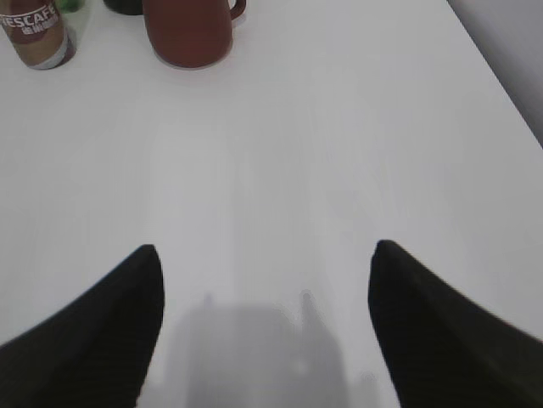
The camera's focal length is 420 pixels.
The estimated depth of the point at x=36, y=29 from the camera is 33.0 cm.
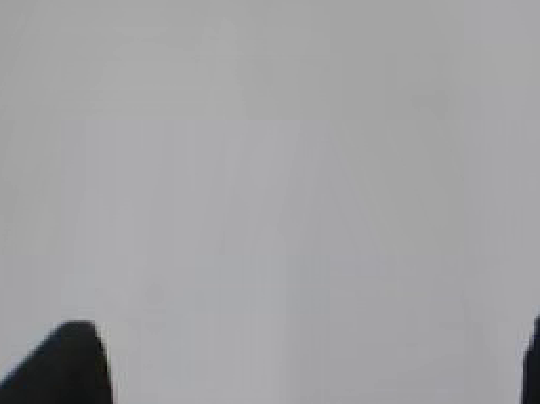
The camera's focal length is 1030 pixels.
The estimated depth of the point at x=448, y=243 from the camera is 30.0 cm.
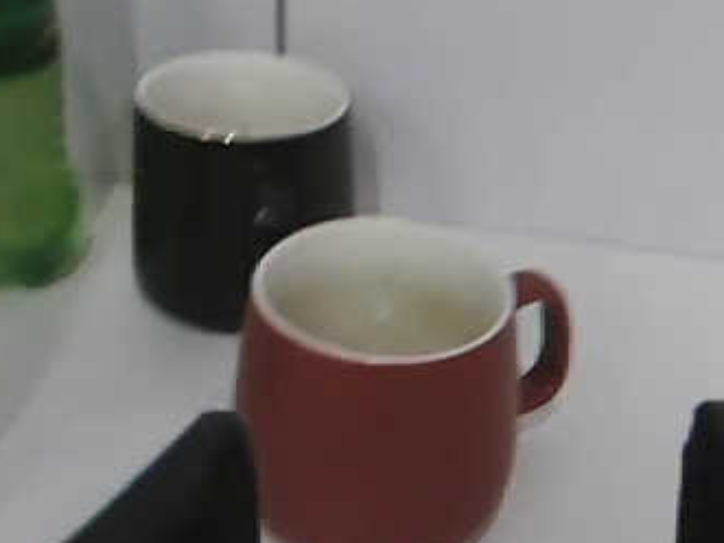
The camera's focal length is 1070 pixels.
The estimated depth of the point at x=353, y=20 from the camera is 52.2 cm.
